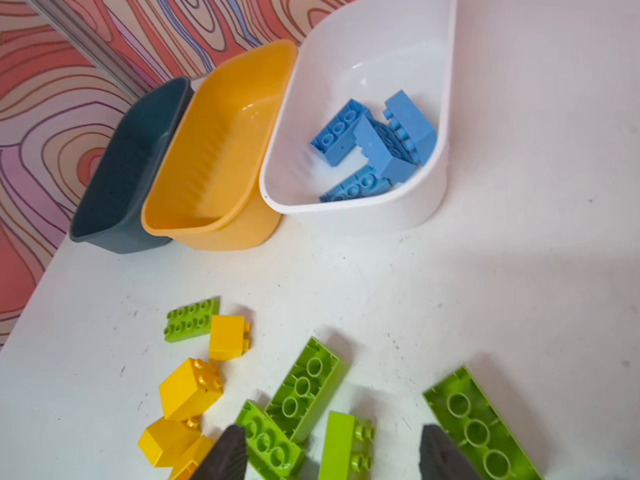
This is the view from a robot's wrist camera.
For the yellow tub at (207, 208) to end up at the white tub at (378, 48), does it shift right or left?
right
Which way, left or right, should the yellow tub at (207, 208) be dragged across the image to reach the blue corner brick at (334, 141)?
right
Which way does the white tub at (378, 48) have to go in the picture to reach the yellow tub at (207, 208)? Up or down?
down
If the robot picked up the white tub at (378, 48), which way would it have to carry it in the image to reach the blue corner brick at (334, 141), down or up?
down
